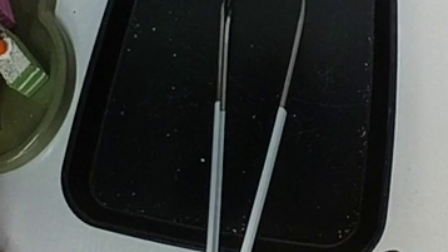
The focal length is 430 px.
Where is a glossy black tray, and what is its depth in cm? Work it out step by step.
Position in the image: (386, 13)
Edges: (95, 43), (396, 82)
Span in pixels = √((396 − 95)² + (82 − 43)²) = 304 px
Real span ≈ 24.0 cm
Distance from the camera = focal length × real span / span in pixels = 430 × 24.0 / 304 = 33.9 cm
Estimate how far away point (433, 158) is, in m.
0.302
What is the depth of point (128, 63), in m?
0.361
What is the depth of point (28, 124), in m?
0.346
